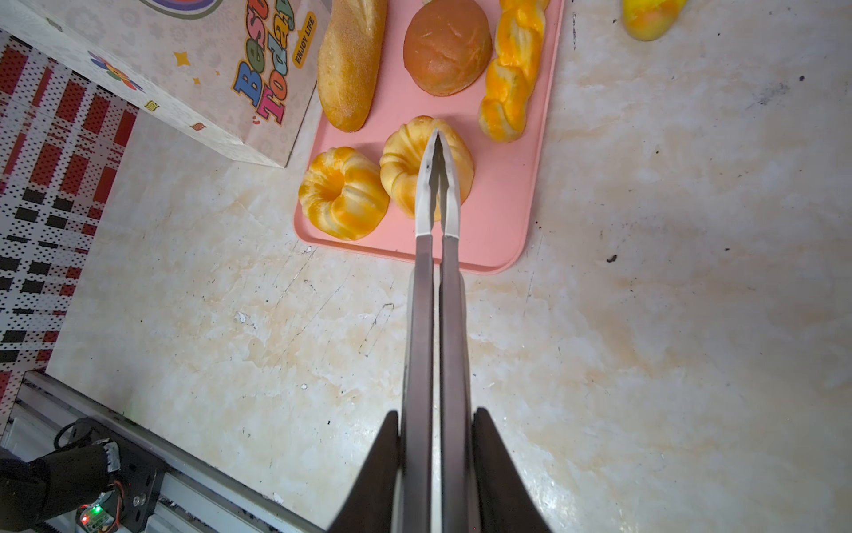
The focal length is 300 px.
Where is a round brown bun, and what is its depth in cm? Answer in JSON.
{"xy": [447, 36], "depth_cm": 28.6}
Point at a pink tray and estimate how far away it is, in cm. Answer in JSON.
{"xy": [495, 209], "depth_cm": 28.1}
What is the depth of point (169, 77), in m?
0.274
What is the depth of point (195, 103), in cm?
29.5
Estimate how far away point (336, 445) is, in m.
0.290
